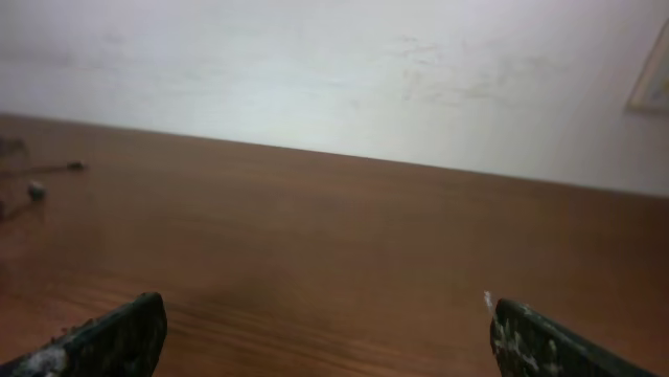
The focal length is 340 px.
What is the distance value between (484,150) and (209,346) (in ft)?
1.69

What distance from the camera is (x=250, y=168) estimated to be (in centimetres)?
56.6

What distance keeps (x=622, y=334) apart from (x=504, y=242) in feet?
0.47

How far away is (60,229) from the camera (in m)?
0.40

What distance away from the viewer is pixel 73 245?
0.37m

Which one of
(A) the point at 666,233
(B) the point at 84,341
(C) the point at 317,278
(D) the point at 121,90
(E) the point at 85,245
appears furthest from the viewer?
(D) the point at 121,90

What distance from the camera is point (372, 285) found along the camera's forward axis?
0.35 m

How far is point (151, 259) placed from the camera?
36.1 centimetres

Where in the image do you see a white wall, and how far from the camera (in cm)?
(335, 63), 56.5 cm

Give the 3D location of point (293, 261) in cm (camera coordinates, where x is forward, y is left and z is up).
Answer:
(37.2, 4.2, -8.1)

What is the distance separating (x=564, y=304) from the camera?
1.109 ft

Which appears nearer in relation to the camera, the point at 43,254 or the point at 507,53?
the point at 43,254

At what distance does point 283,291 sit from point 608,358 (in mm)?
296

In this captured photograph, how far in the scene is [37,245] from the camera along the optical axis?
14.51 inches

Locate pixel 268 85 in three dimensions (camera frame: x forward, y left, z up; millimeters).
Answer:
(604, 113, 182)

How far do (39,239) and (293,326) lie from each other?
1.026 ft

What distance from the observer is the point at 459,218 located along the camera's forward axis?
46.7 cm

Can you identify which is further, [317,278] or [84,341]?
[317,278]
